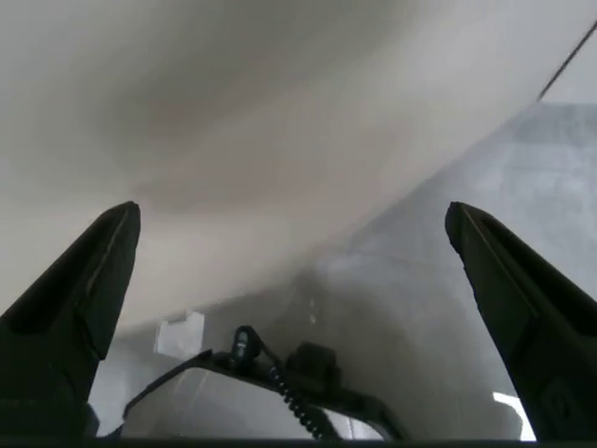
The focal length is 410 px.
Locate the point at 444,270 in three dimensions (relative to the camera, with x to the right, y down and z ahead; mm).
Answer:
(220, 71, 636)

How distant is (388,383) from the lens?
647 mm

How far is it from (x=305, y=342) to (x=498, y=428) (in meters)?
0.30

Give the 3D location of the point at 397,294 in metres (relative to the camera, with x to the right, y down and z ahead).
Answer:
(0.154, 0.111, 0.654)

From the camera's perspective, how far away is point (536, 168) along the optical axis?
0.61 m

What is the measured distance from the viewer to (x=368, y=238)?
0.68 meters

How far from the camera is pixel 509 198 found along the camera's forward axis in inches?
24.23

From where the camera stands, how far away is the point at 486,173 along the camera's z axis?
2.060ft

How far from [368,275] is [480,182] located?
0.720 feet

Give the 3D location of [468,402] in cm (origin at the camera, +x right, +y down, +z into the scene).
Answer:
(24.6, 26.1, 61.2)

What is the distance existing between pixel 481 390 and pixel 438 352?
7.5 cm

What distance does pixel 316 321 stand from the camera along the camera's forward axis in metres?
0.69

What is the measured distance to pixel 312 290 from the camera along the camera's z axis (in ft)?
2.28

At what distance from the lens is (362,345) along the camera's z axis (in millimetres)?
663

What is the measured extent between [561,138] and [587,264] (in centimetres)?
17.7

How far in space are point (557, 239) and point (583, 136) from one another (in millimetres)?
148

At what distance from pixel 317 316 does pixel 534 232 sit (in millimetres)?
347

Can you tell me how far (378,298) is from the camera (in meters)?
0.66
